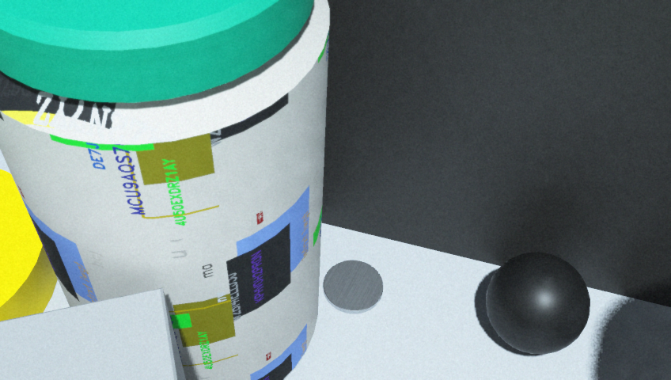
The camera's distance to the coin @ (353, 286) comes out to 247 mm.
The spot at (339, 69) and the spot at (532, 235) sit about 83 mm from each other.
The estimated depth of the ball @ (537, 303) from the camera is 216 mm.
